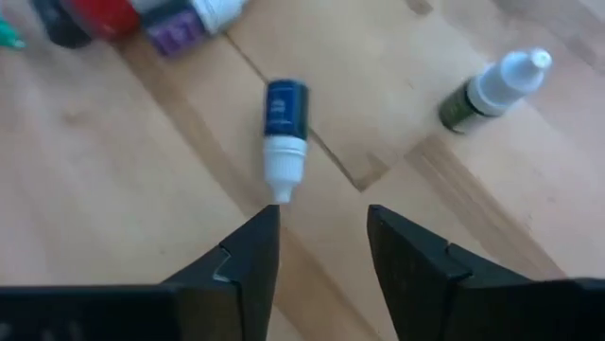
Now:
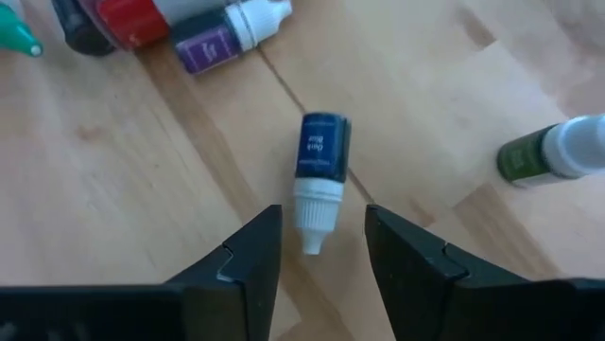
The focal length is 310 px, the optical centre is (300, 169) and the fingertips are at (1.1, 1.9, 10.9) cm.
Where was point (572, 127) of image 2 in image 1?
[487, 72]
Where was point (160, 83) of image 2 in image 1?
[136, 68]
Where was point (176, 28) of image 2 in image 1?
[146, 16]
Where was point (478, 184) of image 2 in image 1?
[425, 134]
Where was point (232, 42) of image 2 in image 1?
[198, 25]
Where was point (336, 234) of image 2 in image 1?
[304, 184]
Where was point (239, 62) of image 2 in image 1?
[207, 45]
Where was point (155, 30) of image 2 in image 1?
[127, 19]
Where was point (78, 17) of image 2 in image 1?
[55, 11]
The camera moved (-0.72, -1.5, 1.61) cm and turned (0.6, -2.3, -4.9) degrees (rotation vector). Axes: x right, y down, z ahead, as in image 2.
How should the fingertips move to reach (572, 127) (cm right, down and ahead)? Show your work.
Same point in image 1: (487, 72)
Lens distortion: small
Corrected for the turn = (487, 72) rotated by (-0.6, 2.3, 4.9) degrees = (512, 90)
Parallax in x = 512 - 572 = -60 px
Pixels from centre = 512 - 300 = 212 px
Depth = (focal length * move right - pixels from centre * move ahead) / parallax = (310 * (-0.72) - 212 * 1.61) / (-60) = (-223.2 - 341.32) / (-60) = -564.52 / (-60) = 9.4 cm
Right of the camera: about 8.4 cm
Down from the camera: about -1.3 cm
Offset = (right, down, depth) - fingertips = (8.4, -1.3, 9.4) - (1.1, 1.9, 10.9) = (7.3, -3.2, -1.5) cm
If I closed now, would that point be between the fingertips? no
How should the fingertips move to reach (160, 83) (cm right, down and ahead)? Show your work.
Same point in image 1: (136, 68)
Lens distortion: small, but there's too little parallax to triangulate reliably
Depth: about 12.9 cm
Right of the camera = (x - centre x) * depth / focal length = (160 - 300) * 12.9 / 310 = -5.8 cm
Down from the camera = (y - centre y) * depth / focal length = (83 - 169) * 12.9 / 310 = -3.6 cm
Offset = (right, down, depth) - fingertips = (-5.8, -3.6, 12.9) - (1.1, 1.9, 10.9) = (-6.9, -5.5, 2.0) cm
If I closed now, would that point be between the fingertips? no
